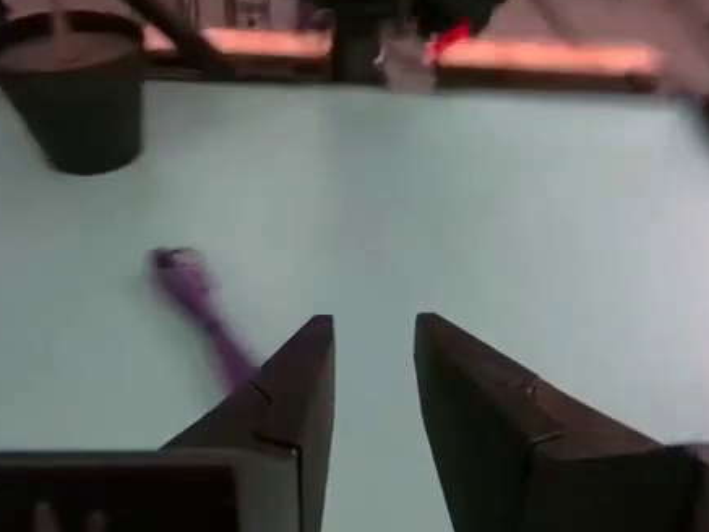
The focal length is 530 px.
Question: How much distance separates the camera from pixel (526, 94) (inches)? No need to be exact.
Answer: 22 inches

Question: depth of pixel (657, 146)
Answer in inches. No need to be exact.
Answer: 20 inches

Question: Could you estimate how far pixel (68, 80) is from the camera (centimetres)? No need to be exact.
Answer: 35 centimetres

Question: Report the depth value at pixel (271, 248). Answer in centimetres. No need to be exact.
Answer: 37 centimetres

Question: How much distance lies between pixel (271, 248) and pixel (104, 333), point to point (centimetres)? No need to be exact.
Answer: 12 centimetres

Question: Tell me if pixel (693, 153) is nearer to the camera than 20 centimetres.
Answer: no

